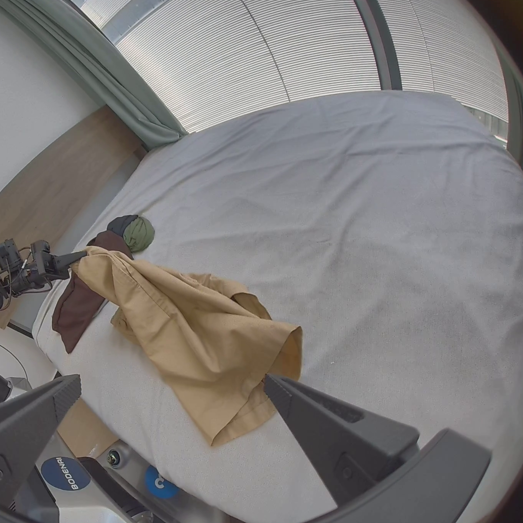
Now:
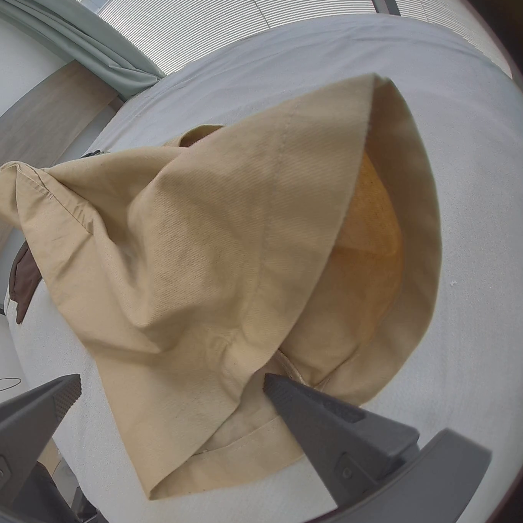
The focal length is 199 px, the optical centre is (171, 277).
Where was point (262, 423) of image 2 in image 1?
[255, 406]
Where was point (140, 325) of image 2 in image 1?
[215, 372]
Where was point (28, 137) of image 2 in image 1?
[63, 178]
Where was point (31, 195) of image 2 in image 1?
[128, 286]
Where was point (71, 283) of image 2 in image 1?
[159, 344]
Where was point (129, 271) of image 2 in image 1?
[203, 346]
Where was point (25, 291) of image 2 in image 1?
[73, 327]
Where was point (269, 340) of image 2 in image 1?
[258, 377]
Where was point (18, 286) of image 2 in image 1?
[64, 321]
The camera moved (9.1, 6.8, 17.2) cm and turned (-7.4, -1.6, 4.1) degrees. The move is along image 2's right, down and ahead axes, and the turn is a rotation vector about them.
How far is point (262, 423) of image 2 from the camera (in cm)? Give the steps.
Match in image 1: (255, 406)
Lens distortion: too large to triangulate
Depth by eye ~ 7.8 cm
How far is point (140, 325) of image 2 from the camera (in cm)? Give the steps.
Match in image 1: (215, 372)
Lens distortion: too large to triangulate
Depth by eye ~ 9.2 cm
